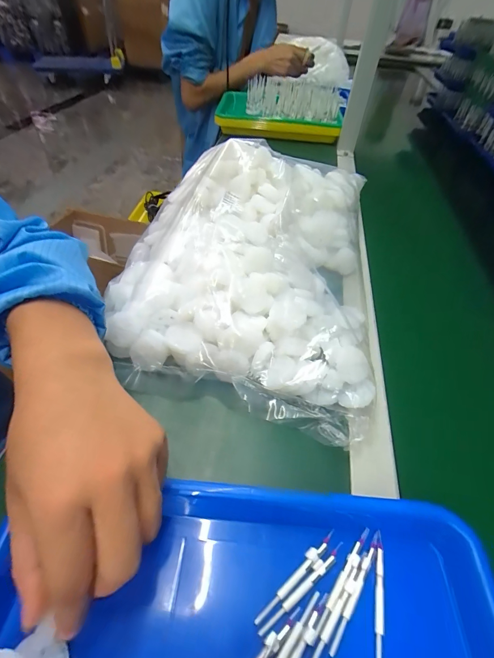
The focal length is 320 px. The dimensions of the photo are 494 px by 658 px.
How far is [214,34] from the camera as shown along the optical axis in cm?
75.5

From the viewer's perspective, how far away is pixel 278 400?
313 millimetres

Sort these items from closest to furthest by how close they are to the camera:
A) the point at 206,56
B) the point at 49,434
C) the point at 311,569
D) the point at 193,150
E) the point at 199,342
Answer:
the point at 49,434 → the point at 311,569 → the point at 199,342 → the point at 206,56 → the point at 193,150

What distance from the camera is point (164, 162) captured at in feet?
6.698

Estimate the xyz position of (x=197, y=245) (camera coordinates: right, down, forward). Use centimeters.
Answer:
(-5.8, -9.8, 37.8)

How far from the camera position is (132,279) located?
373 mm

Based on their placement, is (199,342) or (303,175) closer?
(199,342)

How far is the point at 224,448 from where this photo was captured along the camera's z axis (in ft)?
0.973

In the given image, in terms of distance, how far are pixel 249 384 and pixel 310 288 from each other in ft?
0.497

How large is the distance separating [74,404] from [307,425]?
201 mm

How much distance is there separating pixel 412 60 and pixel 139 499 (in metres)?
2.111

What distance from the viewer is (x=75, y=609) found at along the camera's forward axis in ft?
0.543

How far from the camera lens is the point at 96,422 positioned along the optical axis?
194mm

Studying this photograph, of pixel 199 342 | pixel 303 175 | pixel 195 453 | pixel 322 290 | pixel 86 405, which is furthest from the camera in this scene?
pixel 303 175

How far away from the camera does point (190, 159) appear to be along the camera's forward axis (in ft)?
3.562

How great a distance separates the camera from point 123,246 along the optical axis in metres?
1.063

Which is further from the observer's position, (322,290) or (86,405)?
(322,290)

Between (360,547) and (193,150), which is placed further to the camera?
(193,150)

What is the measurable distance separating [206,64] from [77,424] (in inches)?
37.85

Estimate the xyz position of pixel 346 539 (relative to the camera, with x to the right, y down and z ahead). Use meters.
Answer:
(0.076, 0.159, 0.243)

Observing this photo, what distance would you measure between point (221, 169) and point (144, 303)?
0.265 meters

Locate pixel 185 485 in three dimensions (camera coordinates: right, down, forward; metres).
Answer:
(-0.046, 0.118, 0.243)

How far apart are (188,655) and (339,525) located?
13.0cm
